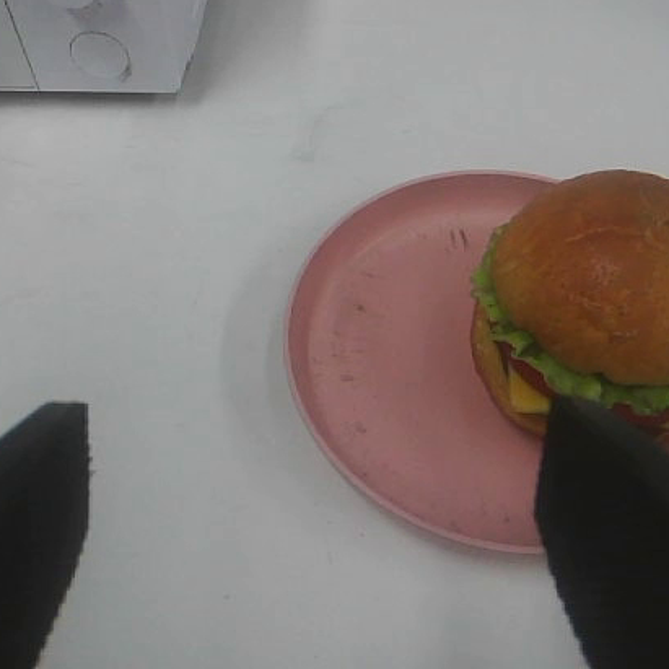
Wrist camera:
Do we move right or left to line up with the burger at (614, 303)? right
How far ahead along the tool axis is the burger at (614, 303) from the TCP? approximately 0.178 meters
